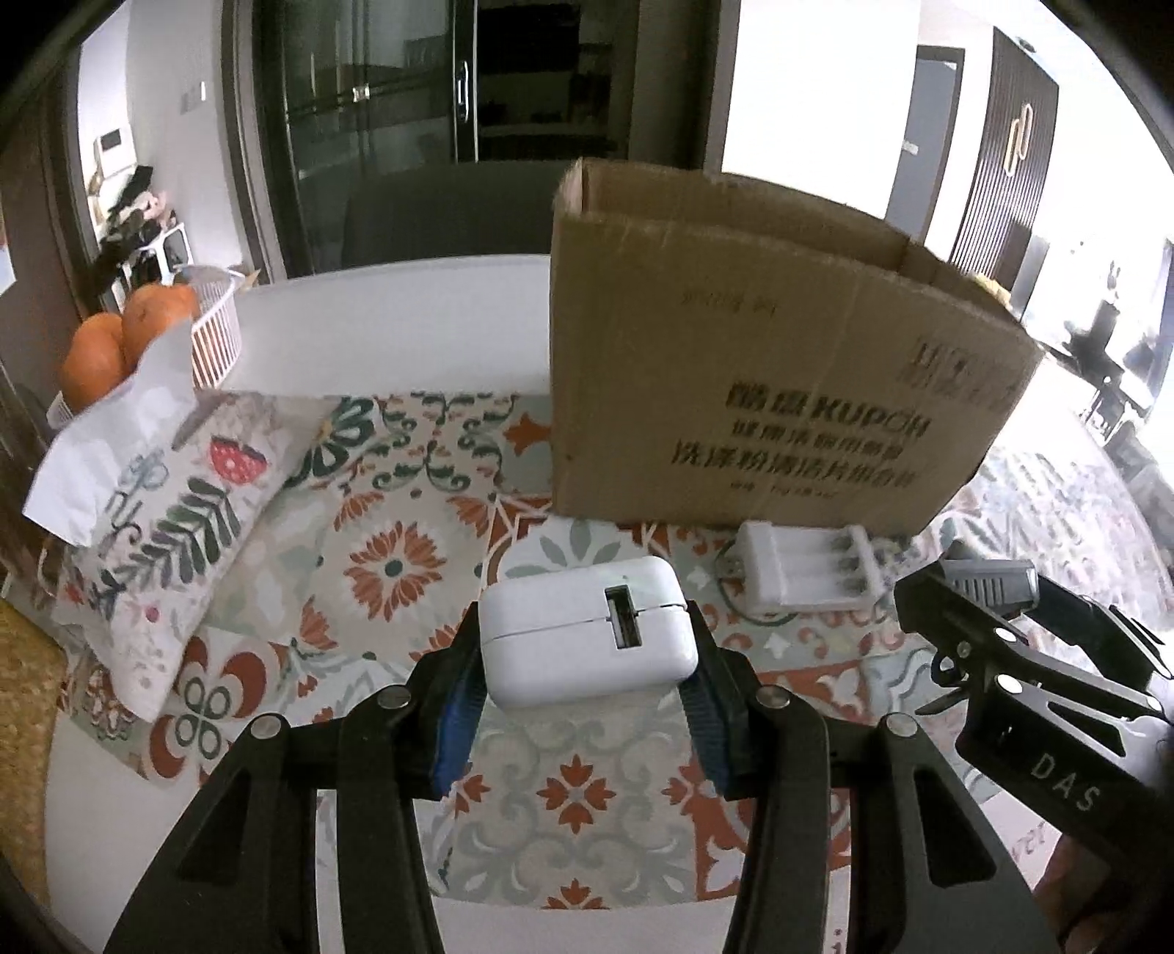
Query: Report the longest visible dimension of the white charger located at (609, 627). (Unit: millimetres) Format: JSON
Result: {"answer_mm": 42}
Query: Could you work out the distance between the cardboard box located at (760, 352) and the white charger located at (609, 627)? (Unit: millimetres) Format: JSON
Result: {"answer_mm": 114}
Query: Estimate depth: the cardboard box. (Unit: millimetres) Format: JSON
Result: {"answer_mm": 146}
